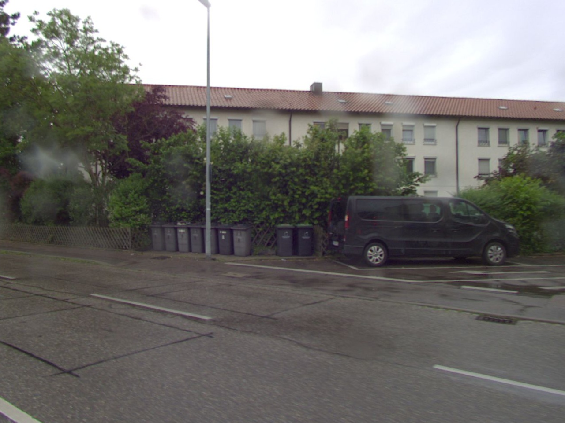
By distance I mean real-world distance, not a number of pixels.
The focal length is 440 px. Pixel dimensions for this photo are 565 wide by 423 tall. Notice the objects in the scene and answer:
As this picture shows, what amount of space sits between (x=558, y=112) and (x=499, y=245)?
117ft

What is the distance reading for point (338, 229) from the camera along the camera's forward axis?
13.2 meters

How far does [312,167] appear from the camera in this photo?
15.4 m

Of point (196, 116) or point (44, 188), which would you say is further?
point (196, 116)

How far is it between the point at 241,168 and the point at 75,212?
27.0ft

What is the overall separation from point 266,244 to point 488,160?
30156mm

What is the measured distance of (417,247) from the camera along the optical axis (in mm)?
12879

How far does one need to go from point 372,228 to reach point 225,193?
551cm

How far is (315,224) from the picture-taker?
1535 cm

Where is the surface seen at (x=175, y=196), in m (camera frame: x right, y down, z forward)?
(-4.03, -0.53, 16.15)

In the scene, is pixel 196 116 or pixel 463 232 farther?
pixel 196 116

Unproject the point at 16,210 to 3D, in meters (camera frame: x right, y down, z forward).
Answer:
(-13.43, -0.03, 20.79)

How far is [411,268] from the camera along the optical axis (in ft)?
40.7

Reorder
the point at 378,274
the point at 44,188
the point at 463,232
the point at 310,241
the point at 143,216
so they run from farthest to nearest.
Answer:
the point at 44,188 → the point at 143,216 → the point at 310,241 → the point at 463,232 → the point at 378,274

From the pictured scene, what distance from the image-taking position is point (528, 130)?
1584 inches

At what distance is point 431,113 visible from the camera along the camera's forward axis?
1467 inches

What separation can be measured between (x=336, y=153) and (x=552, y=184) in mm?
8341

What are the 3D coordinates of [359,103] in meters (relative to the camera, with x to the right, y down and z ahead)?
(6.43, -8.96, 38.16)

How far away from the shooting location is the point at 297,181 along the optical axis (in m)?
15.0

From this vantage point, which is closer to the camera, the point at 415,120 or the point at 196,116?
the point at 196,116

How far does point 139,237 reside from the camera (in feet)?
52.9

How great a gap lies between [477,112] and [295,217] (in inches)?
1161

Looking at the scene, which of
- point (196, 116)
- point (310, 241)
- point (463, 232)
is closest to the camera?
point (463, 232)
